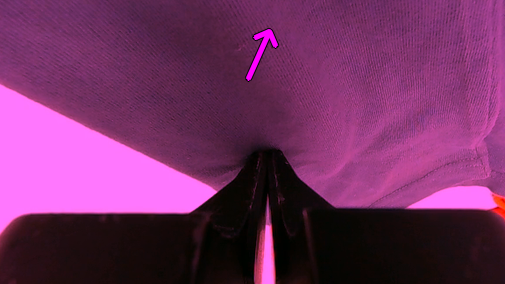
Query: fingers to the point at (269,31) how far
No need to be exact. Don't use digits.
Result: Six centimetres
